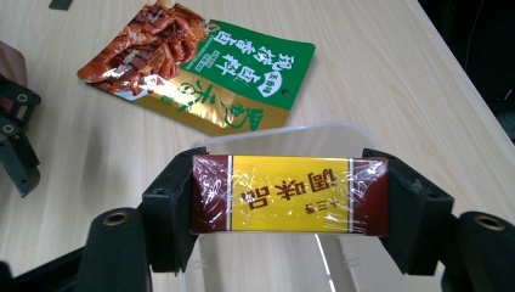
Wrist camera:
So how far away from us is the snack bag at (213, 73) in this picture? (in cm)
29.7 centimeters
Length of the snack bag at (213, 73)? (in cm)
22.6 centimeters
